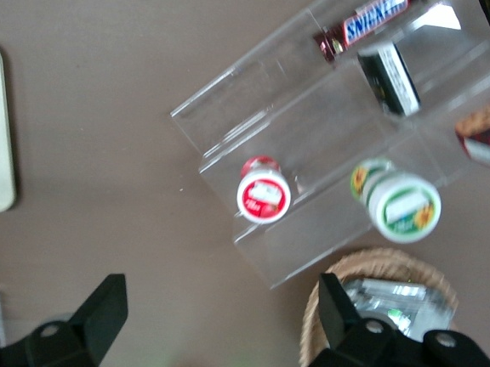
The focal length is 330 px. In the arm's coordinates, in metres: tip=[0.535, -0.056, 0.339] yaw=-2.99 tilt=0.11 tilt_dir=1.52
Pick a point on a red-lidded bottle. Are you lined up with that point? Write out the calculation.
Red-lidded bottle: at (263, 190)
Where the gripper would land: (244, 143)
Offset right in the picture ≈ 0.024 m
Offset up in the picture ≈ -0.017 m
Picture right, in the arm's axes = (cos(yaw), sin(yaw)) = (cos(-2.99), sin(-2.99)) = (-0.989, -0.151)
Picture up, in the arm's axes = (-sin(yaw), cos(yaw)) = (0.151, -0.989)
Move = offset right × picture right + offset up × picture up = 0.024 × (-0.989, -0.151) + (-0.017) × (0.151, -0.989) = (-0.026, 0.013) m
Target = tip + move = (0.535, -0.056) + (-0.026, 0.013) = (0.509, -0.043) m
Distance to move = √((-0.026)² + 0.013²) = 0.029 m
Lined up (within 0.02 m)? 0.029 ≥ 0.02, so no
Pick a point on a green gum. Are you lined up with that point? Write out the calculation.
Green gum: at (405, 205)
Where the gripper would land: (244, 143)
Offset right in the picture ≈ 0.139 m
Offset up in the picture ≈ -0.012 m
Picture right, in the arm's axes = (cos(yaw), sin(yaw)) = (cos(-2.99), sin(-2.99)) = (-0.989, -0.151)
Picture up, in the arm's axes = (-sin(yaw), cos(yaw)) = (0.151, -0.989)
Move = offset right × picture right + offset up × picture up = 0.139 × (-0.989, -0.151) + (-0.012) × (0.151, -0.989) = (-0.139, -0.009) m
Target = tip + move = (0.535, -0.056) + (-0.139, -0.009) = (0.396, -0.065) m
Distance to move = √((-0.139)² + (-0.009)²) = 0.139 m
Lined up (within 0.02 m)? 0.139 ≥ 0.02, so no
